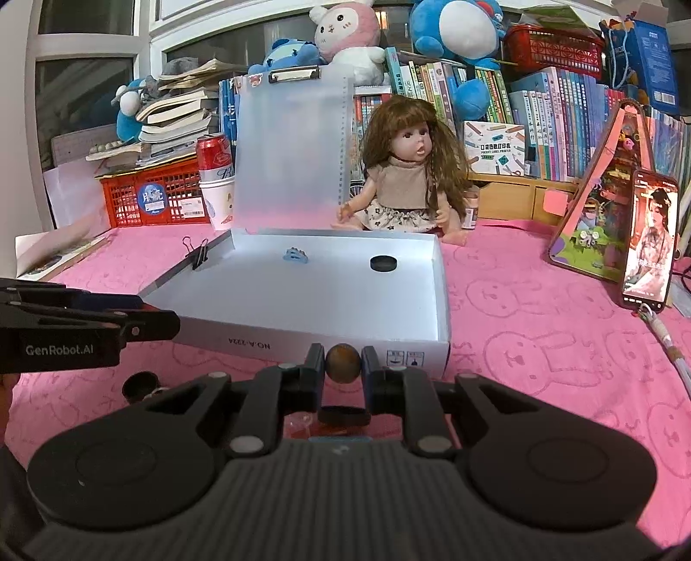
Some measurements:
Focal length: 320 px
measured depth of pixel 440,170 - 46.9 cm
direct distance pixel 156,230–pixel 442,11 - 74.5 cm
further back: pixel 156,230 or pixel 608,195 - pixel 156,230
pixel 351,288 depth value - 35.2 cm
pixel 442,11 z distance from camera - 43.3 cm
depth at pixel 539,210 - 50.8 cm
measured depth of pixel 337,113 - 51.4 cm
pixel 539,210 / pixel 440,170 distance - 21.9 cm
